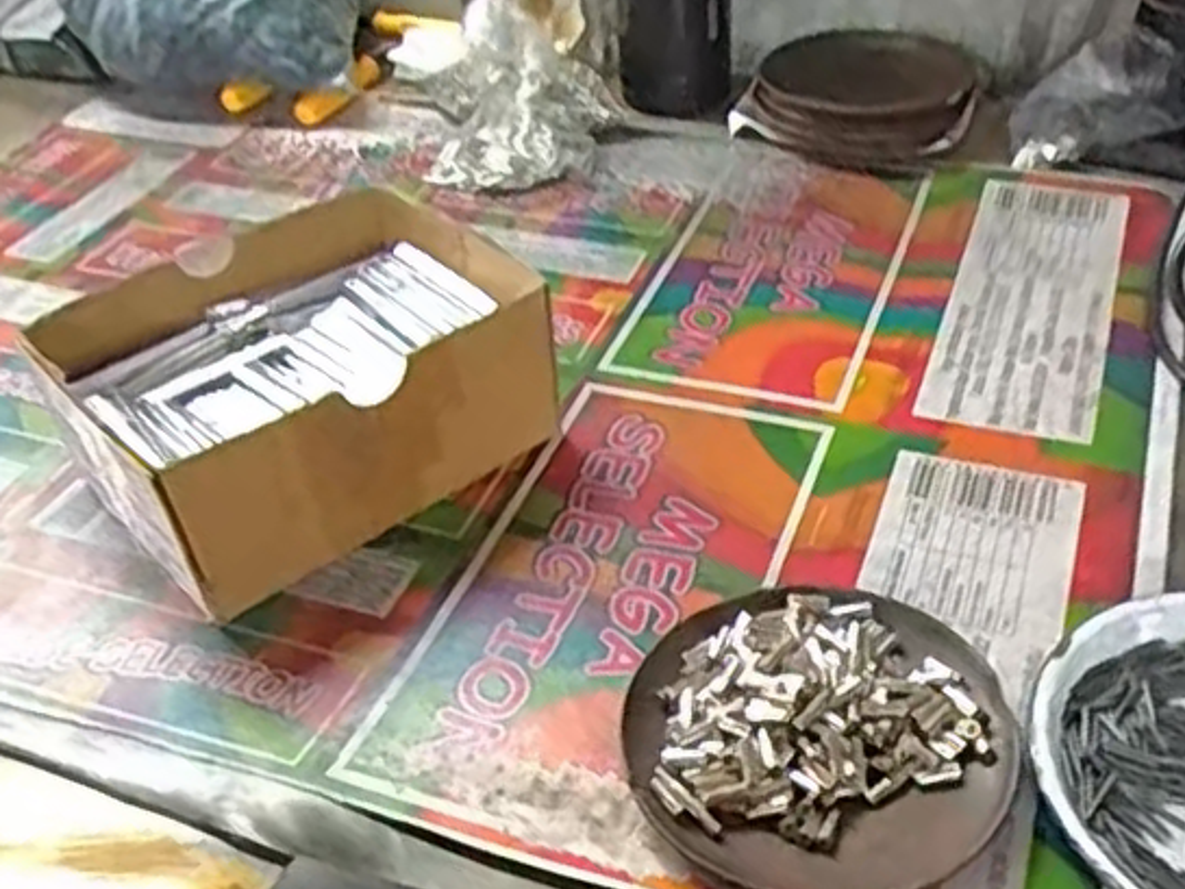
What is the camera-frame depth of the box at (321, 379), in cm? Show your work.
Opposite edges: (103, 503), (525, 265)
True size across the line of sight ≈ 18.8 cm
Size in pixels = √((525 − 103)² + (503 − 265)²) = 484 px
Focal length ≈ 1210 px
Depth = focal length × true size ÷ size in pixels = 1210 × 18.8 ÷ 484 = 47.0 cm
